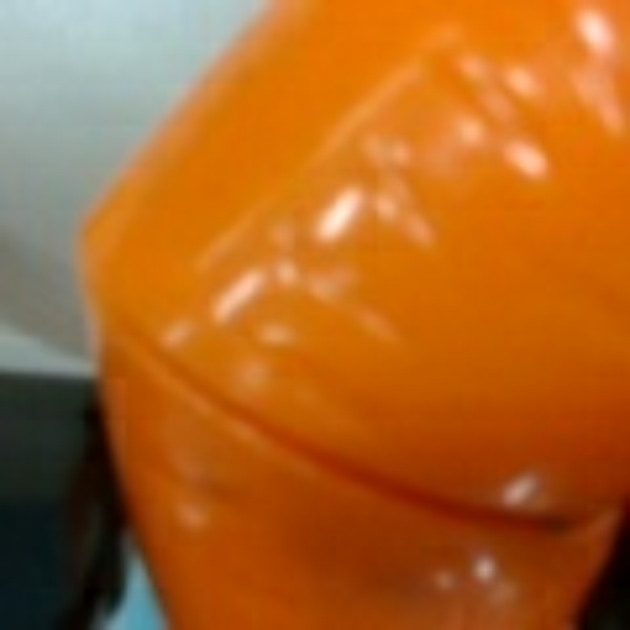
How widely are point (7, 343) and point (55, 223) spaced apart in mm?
18

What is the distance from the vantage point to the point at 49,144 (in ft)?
0.35

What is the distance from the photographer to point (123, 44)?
4.16 inches

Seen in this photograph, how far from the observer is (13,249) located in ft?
0.36

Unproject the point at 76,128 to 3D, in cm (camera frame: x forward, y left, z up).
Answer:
(10.7, 3.5, 2.8)

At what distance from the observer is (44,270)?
0.364 ft

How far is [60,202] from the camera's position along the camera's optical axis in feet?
0.36

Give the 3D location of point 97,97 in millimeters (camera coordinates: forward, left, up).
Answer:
(106, 32, 32)

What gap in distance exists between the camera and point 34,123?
0.11 metres

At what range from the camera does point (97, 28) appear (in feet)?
0.34

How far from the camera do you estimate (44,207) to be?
4.30 inches

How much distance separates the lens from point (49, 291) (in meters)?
0.11

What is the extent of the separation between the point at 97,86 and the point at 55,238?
0.02m

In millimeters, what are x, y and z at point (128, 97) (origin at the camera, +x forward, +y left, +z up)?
(106, 28, 32)
